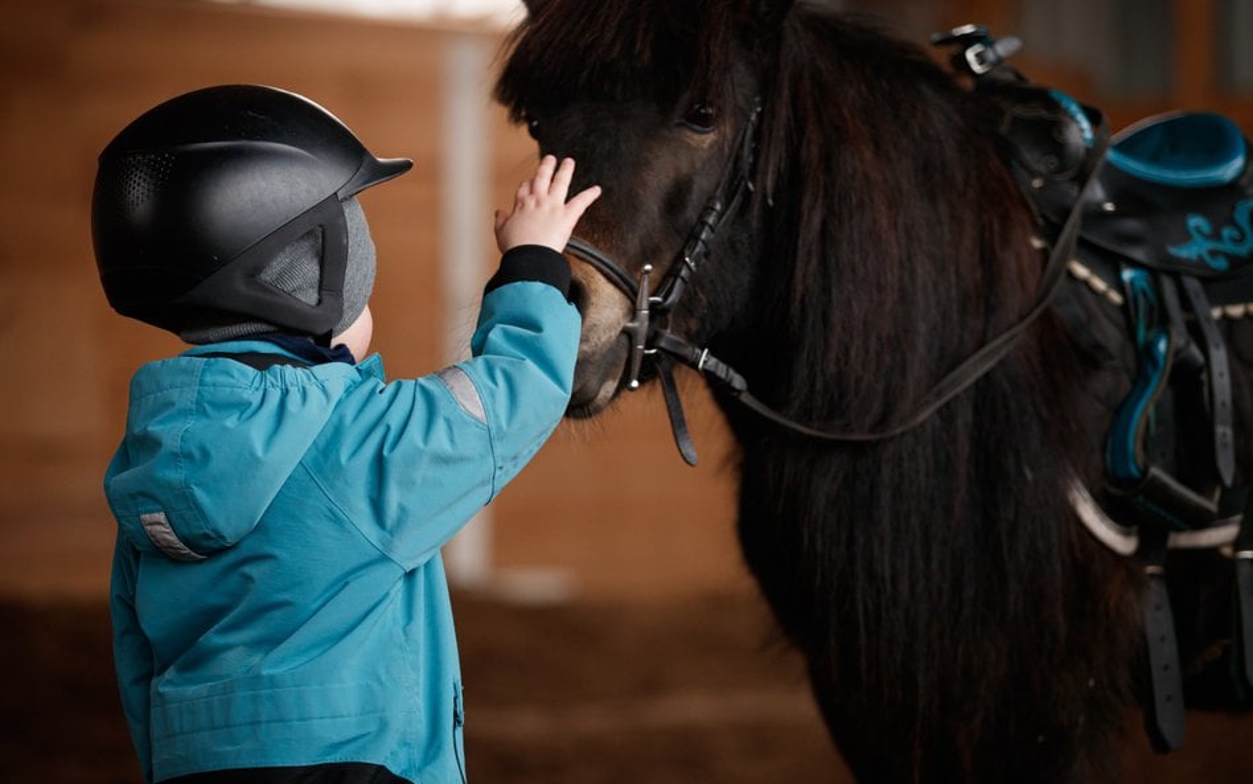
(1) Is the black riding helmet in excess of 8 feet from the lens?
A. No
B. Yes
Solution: A
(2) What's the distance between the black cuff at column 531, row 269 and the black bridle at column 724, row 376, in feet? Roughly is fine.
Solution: 1 foot.
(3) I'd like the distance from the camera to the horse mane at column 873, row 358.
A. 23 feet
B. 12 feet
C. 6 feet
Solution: C
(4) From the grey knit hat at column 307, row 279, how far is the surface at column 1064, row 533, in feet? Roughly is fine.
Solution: 3 feet.
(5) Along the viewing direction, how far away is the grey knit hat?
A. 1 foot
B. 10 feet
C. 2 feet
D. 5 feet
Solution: D
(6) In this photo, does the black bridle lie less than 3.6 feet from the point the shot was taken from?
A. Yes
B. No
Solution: B
